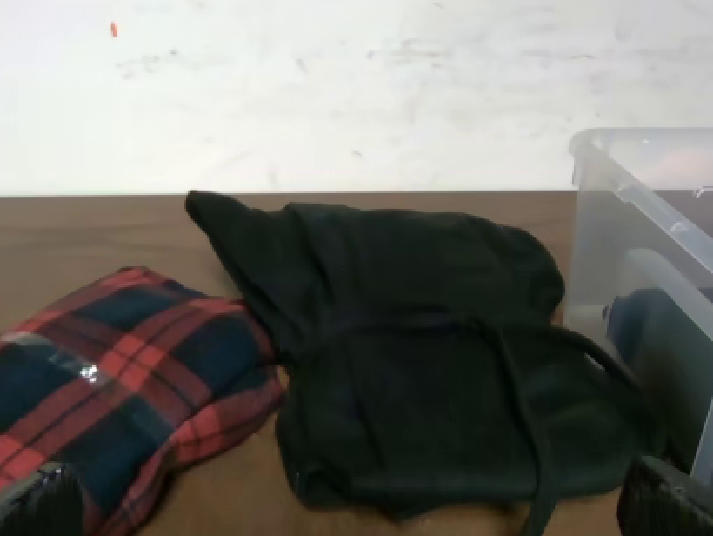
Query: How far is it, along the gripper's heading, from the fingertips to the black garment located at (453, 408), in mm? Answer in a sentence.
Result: The approach-axis offset between the TCP and the black garment located at (453, 408) is 143mm.
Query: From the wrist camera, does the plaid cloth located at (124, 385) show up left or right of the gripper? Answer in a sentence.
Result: Relative to the gripper, the plaid cloth located at (124, 385) is on the left.
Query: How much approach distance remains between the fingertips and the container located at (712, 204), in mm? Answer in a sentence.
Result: Only counting the approach direction, the container located at (712, 204) is forward of the fingertip plane by 297mm.
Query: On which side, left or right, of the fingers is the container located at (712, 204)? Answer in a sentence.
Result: Aligning the TCP with the container located at (712, 204) requires a shift to the right.
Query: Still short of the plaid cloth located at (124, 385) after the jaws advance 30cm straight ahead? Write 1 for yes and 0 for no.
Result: 0
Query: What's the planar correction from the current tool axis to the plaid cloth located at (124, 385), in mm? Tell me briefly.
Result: You'd move 107mm left and 94mm down.
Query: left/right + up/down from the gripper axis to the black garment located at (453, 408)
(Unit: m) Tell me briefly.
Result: Go 0.053m right and 0.094m down.
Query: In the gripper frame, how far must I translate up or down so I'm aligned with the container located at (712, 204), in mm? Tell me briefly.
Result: It's 43mm down in the gripper's frame.
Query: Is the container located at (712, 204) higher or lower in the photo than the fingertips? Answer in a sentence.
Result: In the photo, the container located at (712, 204) appears higher than the fingertips.
